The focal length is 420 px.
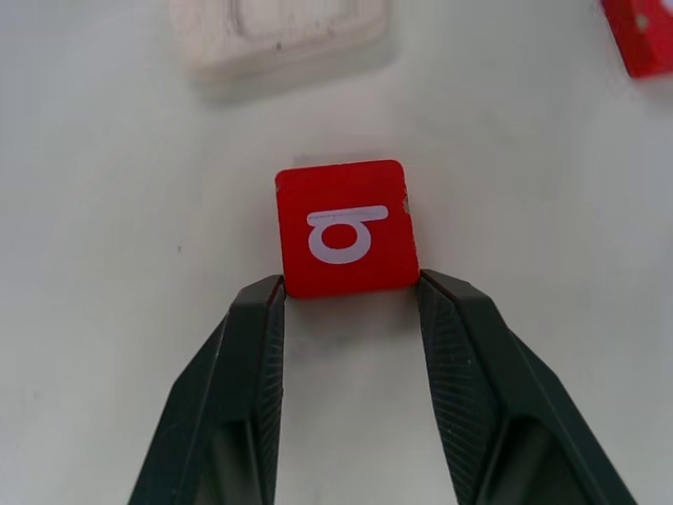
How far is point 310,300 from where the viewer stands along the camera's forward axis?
0.352 ft

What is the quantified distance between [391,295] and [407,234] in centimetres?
2.0

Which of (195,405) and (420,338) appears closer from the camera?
(195,405)

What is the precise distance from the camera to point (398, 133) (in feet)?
0.361

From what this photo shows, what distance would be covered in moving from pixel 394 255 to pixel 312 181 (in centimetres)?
2.6

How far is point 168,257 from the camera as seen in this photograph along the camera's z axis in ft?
0.353

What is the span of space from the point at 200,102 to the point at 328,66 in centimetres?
3.5

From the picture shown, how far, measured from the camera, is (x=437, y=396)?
3.28 inches

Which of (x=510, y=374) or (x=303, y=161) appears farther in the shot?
(x=303, y=161)

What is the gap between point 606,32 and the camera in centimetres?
11.5

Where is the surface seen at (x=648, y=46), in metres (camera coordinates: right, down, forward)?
(0.082, -0.053, 0.105)

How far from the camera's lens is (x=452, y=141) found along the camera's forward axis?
11.0 centimetres

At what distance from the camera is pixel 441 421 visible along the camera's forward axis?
0.268ft

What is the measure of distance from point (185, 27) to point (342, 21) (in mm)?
41

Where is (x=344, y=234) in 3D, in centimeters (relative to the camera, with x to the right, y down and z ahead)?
(0.3, -0.4, 9.5)

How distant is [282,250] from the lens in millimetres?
95

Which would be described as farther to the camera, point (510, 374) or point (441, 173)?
point (441, 173)

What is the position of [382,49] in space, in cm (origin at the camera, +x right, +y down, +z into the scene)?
(1.4, -5.4, 11.0)

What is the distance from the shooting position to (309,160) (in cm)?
10.9

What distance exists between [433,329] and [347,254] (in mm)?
25

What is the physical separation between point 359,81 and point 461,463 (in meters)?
0.091
